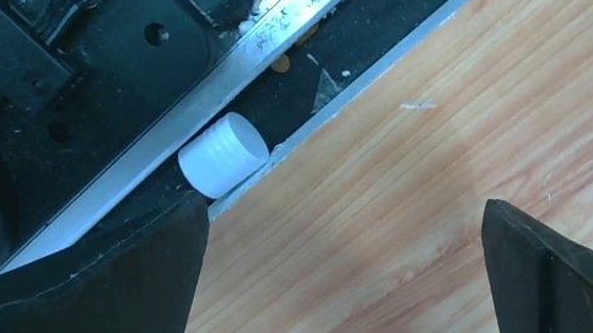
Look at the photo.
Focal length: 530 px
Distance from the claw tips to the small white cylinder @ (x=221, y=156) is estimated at four centimetres.
